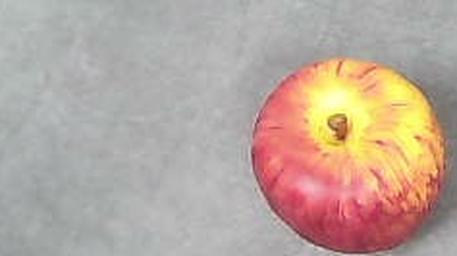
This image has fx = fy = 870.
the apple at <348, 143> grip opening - 7 centimeters
